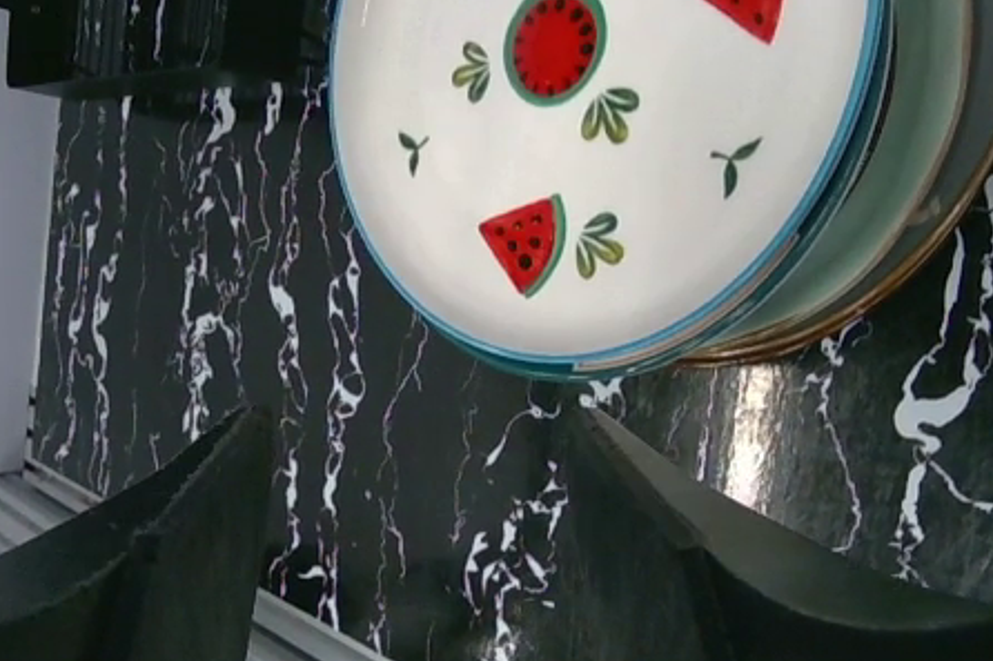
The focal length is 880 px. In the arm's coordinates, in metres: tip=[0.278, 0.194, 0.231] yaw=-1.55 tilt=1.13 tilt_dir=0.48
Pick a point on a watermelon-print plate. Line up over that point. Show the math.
Watermelon-print plate: pixel (613, 23)
Where the gripper would land: (848, 400)
Gap right in the image: about -0.036 m
Gap up in the image: about 0.121 m
Image right, in the arm's axes = (cos(yaw), sin(yaw)) = (cos(-1.55), sin(-1.55)) = (0.021, -1.000)
Image up, in the arm's axes = (-sin(yaw), cos(yaw)) = (1.000, 0.021)
Move = gap right * image right + gap up * image up = -0.036 * (0.021, -1.000) + 0.121 * (1.000, 0.021) = (0.120, 0.039) m
New position = tip + move = (0.278, 0.194) + (0.120, 0.039) = (0.398, 0.233) m
Length of the move = sqrt(0.120^2 + 0.039^2) = 0.126 m
Lined up to begin with (within 0.02 m)? 0.126 >= 0.02, so no
